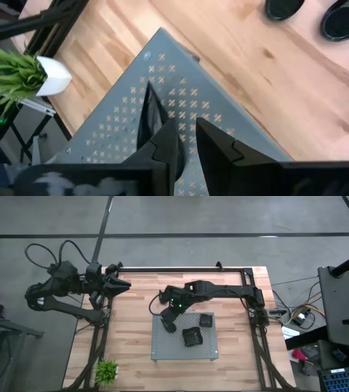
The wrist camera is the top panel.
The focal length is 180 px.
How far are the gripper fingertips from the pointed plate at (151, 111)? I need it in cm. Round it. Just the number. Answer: 8
